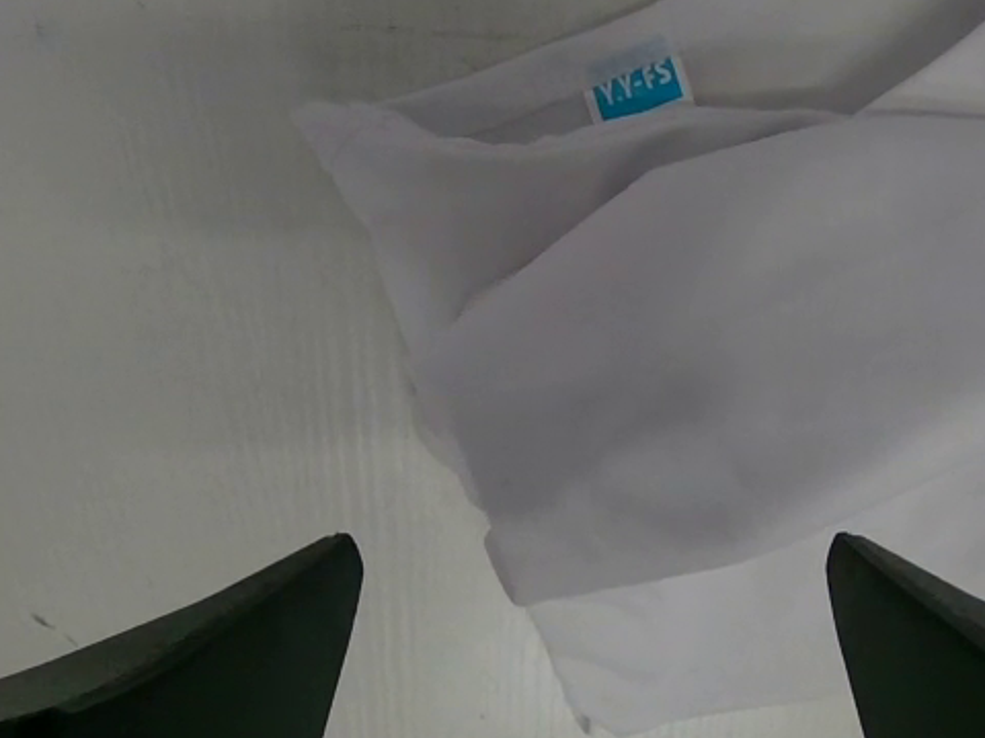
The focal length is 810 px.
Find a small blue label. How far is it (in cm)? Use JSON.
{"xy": [657, 85], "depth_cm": 19.4}
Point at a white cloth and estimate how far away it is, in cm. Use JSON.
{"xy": [715, 337], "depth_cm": 16.6}
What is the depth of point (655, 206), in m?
0.165
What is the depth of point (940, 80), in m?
0.181
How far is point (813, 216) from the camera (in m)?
0.171
